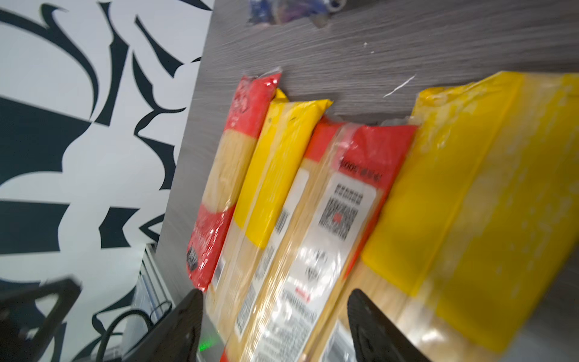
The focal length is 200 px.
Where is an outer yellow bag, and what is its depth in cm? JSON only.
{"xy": [292, 118], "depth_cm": 20.0}
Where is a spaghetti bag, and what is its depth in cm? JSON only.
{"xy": [256, 91], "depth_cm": 24.8}
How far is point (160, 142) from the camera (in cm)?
49.4
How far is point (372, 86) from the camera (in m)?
0.178
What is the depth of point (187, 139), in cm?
44.5
